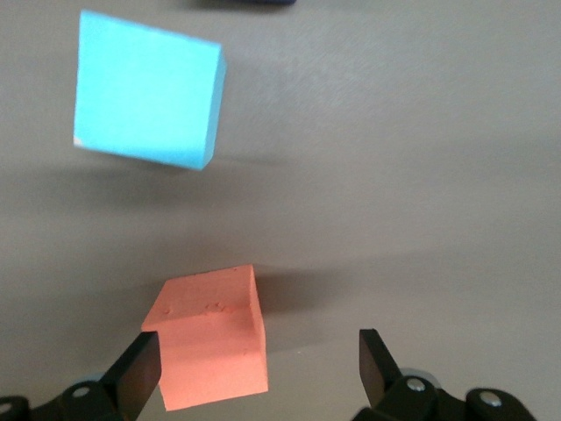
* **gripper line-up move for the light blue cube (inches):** left by 1.9 / up by 4.7
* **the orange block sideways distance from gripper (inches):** left by 1.2
